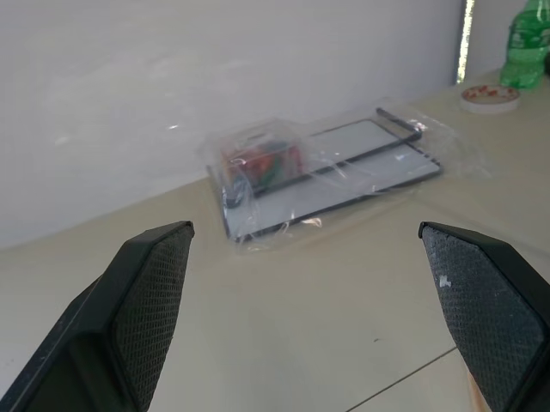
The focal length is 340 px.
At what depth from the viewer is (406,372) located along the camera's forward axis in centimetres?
24.7

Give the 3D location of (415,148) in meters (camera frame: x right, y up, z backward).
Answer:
(0.202, 0.083, -0.480)

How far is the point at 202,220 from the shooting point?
0.442 meters

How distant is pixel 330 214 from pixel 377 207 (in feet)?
0.186

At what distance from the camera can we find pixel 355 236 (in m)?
0.372

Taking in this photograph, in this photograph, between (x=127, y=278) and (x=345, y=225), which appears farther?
(x=345, y=225)

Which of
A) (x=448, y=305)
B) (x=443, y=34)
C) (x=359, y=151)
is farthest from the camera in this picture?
(x=443, y=34)

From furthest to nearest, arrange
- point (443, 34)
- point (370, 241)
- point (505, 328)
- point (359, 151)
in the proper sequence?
point (443, 34), point (359, 151), point (370, 241), point (505, 328)

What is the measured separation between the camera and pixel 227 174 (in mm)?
464

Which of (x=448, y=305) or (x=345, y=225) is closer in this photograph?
(x=448, y=305)

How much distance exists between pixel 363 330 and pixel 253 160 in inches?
10.61

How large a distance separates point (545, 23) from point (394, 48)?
331 mm

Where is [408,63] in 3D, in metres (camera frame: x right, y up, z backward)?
(0.345, 0.369, -0.855)

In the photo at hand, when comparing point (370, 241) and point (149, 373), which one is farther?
point (370, 241)

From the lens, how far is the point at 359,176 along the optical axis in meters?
0.450

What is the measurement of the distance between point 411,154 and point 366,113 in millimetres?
156

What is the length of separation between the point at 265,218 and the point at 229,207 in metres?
0.057

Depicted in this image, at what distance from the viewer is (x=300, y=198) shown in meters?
0.424

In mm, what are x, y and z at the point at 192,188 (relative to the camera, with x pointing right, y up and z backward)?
(-120, 29, -510)

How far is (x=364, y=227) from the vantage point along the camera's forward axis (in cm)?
38.1

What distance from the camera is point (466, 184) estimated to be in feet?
1.329

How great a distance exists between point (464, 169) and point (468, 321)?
1.339 ft

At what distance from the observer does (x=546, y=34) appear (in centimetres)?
53.4
